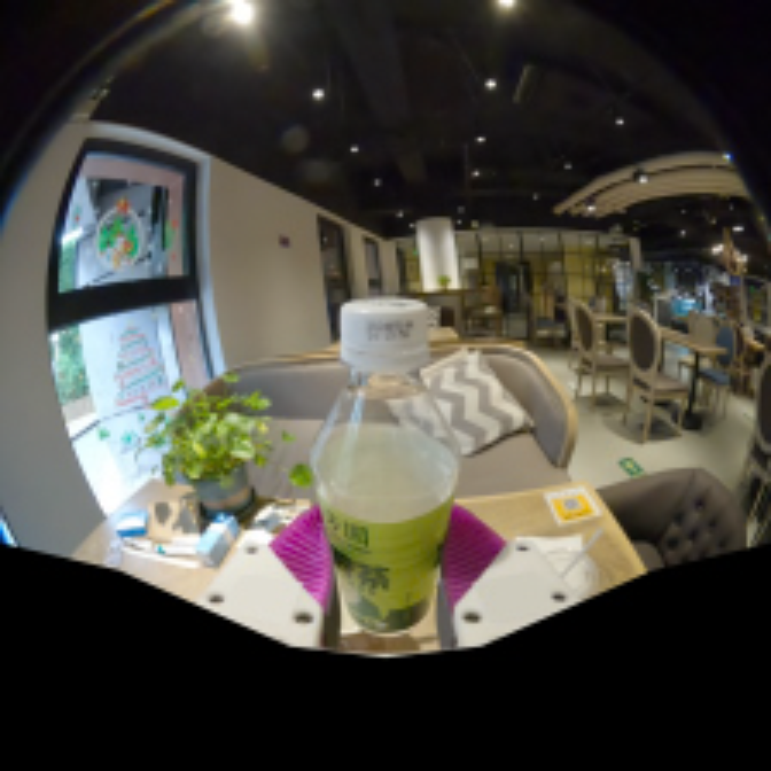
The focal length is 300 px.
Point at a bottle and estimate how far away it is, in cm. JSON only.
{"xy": [387, 462], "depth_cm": 8.5}
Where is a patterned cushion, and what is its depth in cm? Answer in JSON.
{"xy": [462, 390], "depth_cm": 120.1}
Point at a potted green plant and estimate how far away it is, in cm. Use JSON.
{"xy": [208, 442], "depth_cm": 46.7}
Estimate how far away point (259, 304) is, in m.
2.237
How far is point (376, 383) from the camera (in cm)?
8.8
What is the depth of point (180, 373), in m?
1.561
